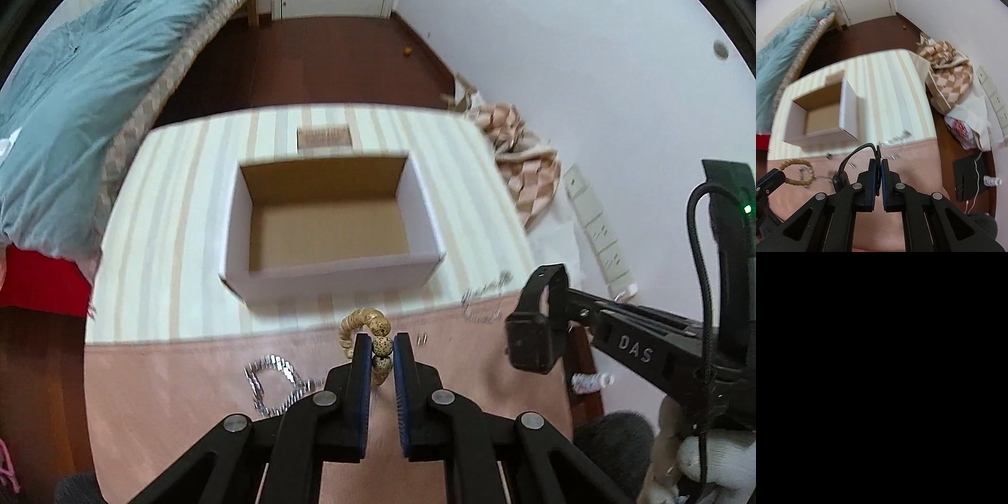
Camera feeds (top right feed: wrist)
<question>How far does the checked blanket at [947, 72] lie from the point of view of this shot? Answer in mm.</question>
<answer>574 millimeters</answer>
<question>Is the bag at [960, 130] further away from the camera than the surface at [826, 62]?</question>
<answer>No</answer>
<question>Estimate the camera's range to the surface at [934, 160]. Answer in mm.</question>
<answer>211 millimeters</answer>
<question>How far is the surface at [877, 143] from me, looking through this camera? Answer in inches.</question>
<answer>9.6 inches</answer>
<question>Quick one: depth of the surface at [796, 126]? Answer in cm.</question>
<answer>27.0 centimeters</answer>
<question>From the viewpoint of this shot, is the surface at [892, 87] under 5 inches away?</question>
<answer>No</answer>
